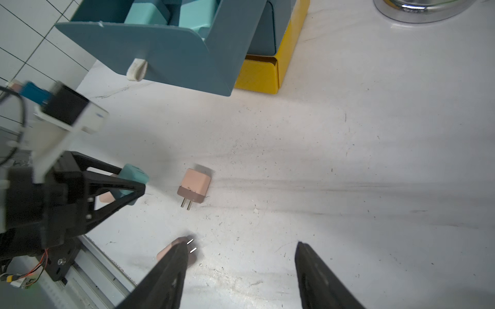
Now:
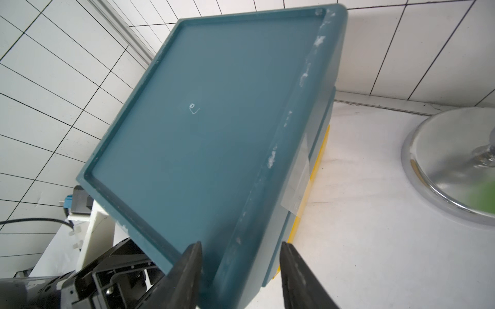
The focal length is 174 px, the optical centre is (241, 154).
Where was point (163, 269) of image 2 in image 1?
moved
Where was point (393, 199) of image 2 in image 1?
[366, 24]
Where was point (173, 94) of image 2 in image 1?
out of view
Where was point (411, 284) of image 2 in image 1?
[376, 68]
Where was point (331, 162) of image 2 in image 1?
[319, 12]
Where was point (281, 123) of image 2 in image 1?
out of view
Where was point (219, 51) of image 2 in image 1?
out of view
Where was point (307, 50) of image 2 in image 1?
out of view
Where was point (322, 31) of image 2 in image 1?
out of view
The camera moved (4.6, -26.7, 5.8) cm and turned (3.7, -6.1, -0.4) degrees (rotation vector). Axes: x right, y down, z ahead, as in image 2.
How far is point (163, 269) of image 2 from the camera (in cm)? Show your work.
Same point in image 1: it moved, so can't triangulate
Depth by eye ≈ 10.1 cm
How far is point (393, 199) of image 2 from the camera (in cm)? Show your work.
Same point in image 1: (366, 24)
Lens distortion: small, but non-square pixels can throw off triangulation
Depth by eye ≈ 25.4 cm
